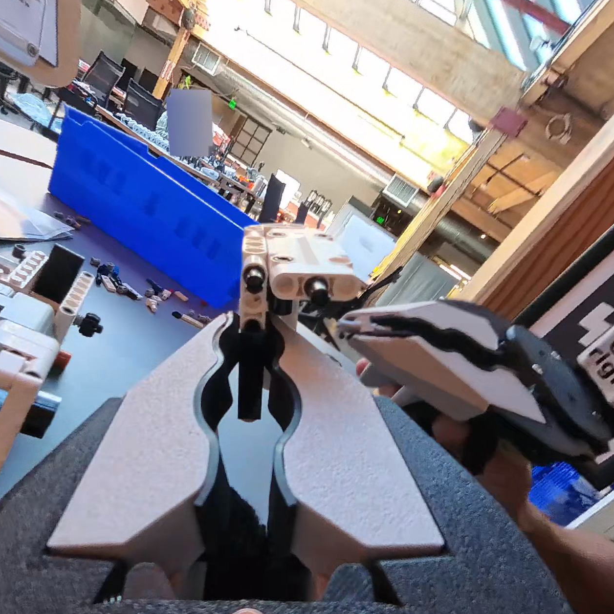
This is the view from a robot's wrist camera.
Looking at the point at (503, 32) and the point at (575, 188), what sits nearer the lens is the point at (575, 188).
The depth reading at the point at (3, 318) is 5.3 in.
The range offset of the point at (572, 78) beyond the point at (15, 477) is 179.3 in.
